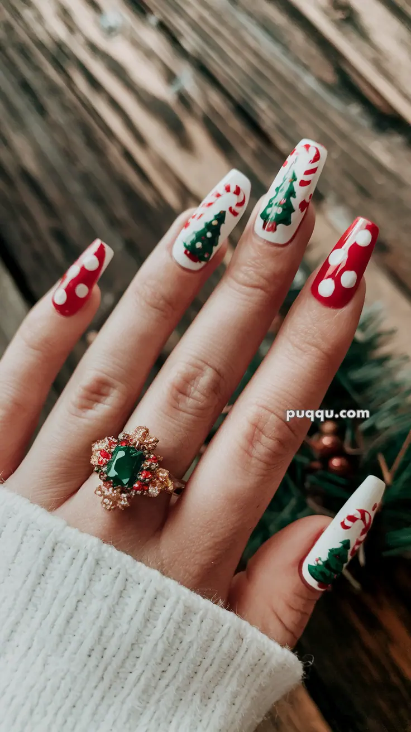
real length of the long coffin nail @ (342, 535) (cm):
2.9
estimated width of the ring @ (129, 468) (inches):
0.8
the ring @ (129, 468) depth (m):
0.143
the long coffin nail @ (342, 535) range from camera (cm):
14.9
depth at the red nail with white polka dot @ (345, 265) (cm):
14.6
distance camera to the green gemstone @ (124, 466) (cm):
14.3
